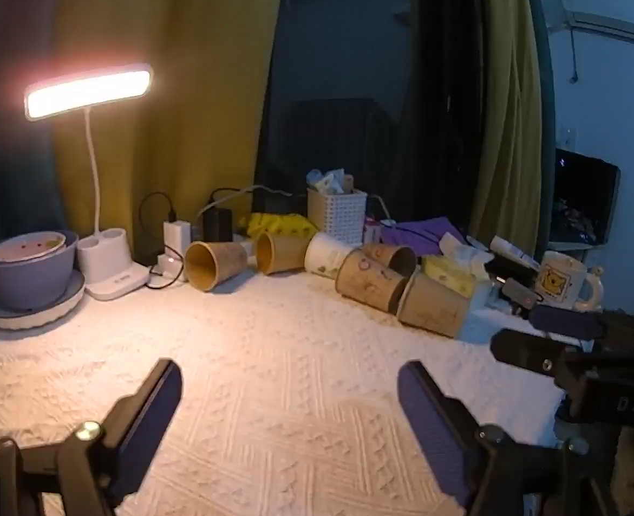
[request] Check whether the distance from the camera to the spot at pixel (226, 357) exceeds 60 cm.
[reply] no
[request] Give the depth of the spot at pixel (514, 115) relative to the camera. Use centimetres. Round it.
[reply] 101 cm, roughly.
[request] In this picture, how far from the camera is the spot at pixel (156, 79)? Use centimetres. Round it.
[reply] 44 cm.
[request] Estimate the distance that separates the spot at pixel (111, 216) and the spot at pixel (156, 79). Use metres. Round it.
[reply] It's about 0.24 m.
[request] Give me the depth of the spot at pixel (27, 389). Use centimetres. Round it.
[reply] Looks like 21 cm.
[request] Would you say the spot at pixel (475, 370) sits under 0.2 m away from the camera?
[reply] no
